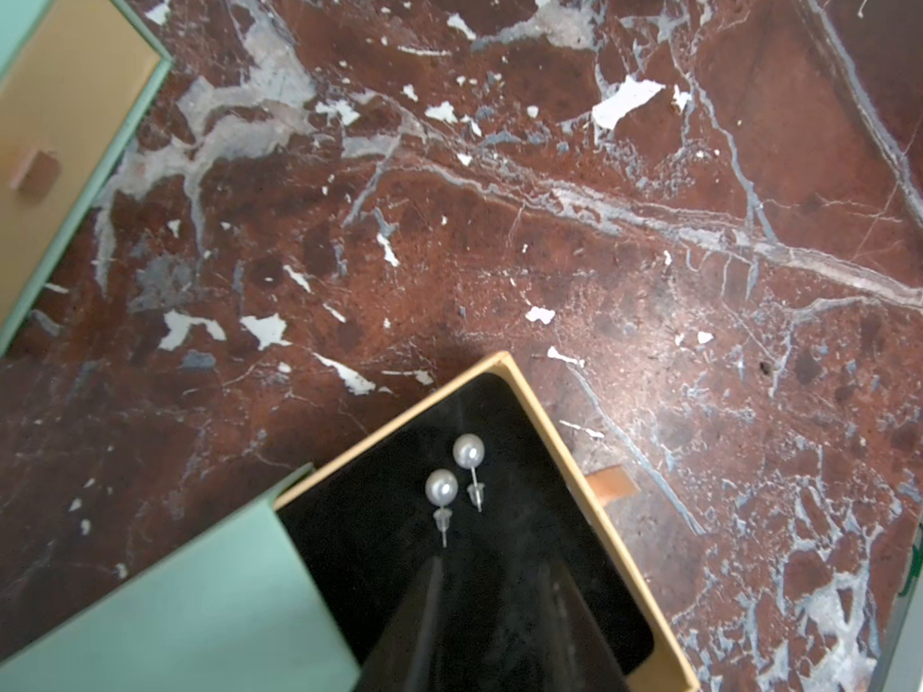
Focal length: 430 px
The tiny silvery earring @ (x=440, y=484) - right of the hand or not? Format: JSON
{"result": false}

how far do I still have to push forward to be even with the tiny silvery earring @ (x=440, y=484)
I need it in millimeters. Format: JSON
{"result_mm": 18}

